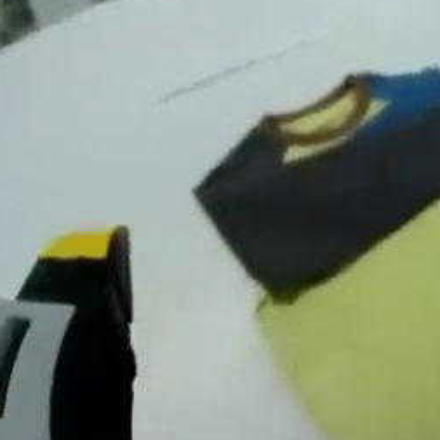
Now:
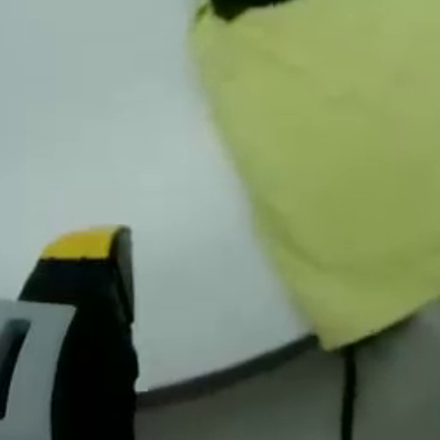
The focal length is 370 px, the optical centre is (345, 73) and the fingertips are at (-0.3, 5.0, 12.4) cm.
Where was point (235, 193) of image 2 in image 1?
out of view
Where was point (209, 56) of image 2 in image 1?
[278, 345]
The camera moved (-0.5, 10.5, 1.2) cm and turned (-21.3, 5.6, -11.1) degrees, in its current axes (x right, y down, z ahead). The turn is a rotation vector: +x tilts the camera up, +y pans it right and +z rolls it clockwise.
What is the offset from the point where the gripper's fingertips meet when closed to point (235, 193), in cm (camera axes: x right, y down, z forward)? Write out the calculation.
Match in image 1: out of view, so can't triangulate
Depth by eye ~ 20.5 cm
Right of the camera ~ -6.5 cm
Down from the camera ~ 7.1 cm
Offset = (right, down, depth) - fingertips = (-6.5, 7.1, 20.5) - (-0.3, 5.0, 12.4) = (-6.2, 2.1, 8.1) cm
Would the fingertips close on that exact spot? no
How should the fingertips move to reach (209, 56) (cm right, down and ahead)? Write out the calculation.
Match in image 1: (278, 345)
Lens distortion: too large to triangulate
Depth by eye ~ 24.6 cm
Right of the camera ~ -9.5 cm
Down from the camera ~ -1.2 cm
Offset = (right, down, depth) - fingertips = (-9.5, -1.2, 24.6) - (-0.3, 5.0, 12.4) = (-9.2, -6.2, 12.2) cm
Would the fingertips close on that exact spot? no
